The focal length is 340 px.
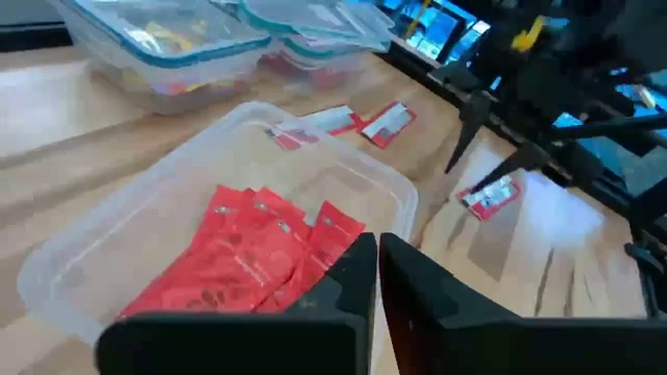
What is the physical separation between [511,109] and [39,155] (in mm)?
455

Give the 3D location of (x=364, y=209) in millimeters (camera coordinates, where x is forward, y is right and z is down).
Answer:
(387, 32, 21)

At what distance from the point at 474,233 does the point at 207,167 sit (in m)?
0.33

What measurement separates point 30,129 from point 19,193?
0.08m

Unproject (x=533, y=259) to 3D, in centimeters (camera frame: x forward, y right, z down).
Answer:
(42.9, 25.2, 8.8)

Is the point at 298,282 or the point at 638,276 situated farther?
the point at 638,276

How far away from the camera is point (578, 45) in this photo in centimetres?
31.8

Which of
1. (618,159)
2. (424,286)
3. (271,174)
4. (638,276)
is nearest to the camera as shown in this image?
(424,286)

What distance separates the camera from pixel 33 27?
1.206 feet

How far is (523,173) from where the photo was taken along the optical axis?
59.2 cm

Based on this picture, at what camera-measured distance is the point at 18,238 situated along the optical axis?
0.770 ft

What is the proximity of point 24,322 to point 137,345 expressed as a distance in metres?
0.25

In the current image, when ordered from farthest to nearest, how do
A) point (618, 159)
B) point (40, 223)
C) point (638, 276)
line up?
point (618, 159)
point (638, 276)
point (40, 223)

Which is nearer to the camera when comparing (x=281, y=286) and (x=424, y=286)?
(x=424, y=286)

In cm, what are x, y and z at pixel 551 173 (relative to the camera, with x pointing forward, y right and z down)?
(36.7, 23.6, -2.0)

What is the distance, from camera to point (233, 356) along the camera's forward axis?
0.117ft

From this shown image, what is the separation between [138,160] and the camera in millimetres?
320

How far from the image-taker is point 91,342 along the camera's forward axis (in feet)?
0.69

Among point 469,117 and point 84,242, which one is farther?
point 469,117

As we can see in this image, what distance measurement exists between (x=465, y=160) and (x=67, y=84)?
0.54 metres

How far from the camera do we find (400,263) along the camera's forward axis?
0.262 feet

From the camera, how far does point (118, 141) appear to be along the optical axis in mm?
327

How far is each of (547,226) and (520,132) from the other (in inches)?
8.09
